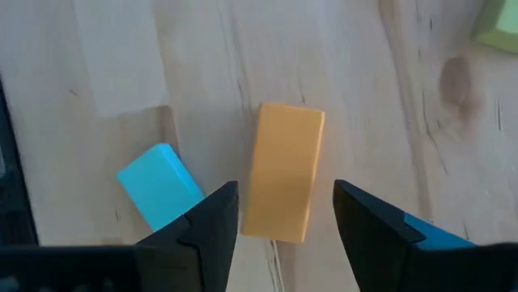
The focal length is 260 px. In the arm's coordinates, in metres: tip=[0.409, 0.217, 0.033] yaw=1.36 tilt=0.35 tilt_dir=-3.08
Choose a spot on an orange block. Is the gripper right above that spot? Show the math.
Orange block: at (282, 171)
Going straight down, the gripper lands at: (290, 189)
Error right in the picture ≈ -0.004 m
Error up in the picture ≈ 0.007 m
Picture right, in the arm's axes = (cos(yaw), sin(yaw)) = (cos(1.36), sin(1.36)) = (0.209, 0.978)
Picture up, in the arm's axes = (-sin(yaw), cos(yaw)) = (-0.978, 0.209)
Move = error right × picture right + error up × picture up = -0.004 × (0.209, 0.978) + 0.007 × (-0.978, 0.209) = (-0.008, -0.002) m
New position = tip + move = (0.409, 0.217) + (-0.008, -0.002) = (0.401, 0.215) m
Distance to move = √((-0.008)² + (-0.002)²) = 0.008 m
Lined up (within 0.02 m)? 0.008 < 0.02, so yes
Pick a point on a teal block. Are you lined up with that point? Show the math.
Teal block: at (159, 186)
Going straight down, the gripper lands at: (290, 189)
Error right in the picture ≈ -0.066 m
Error up in the picture ≈ -0.002 m
Picture right, in the arm's axes = (cos(yaw), sin(yaw)) = (cos(1.36), sin(1.36)) = (0.209, 0.978)
Picture up, in the arm's axes = (-sin(yaw), cos(yaw)) = (-0.978, 0.209)
Move = error right × picture right + error up × picture up = -0.066 × (0.209, 0.978) + (-0.002) × (-0.978, 0.209) = (-0.012, -0.065) m
New position = tip + move = (0.409, 0.217) + (-0.012, -0.065) = (0.397, 0.152) m
Distance to move = √((-0.012)² + (-0.065)²) = 0.066 m
Lined up (within 0.02 m)? 0.066 ≥ 0.02, so no
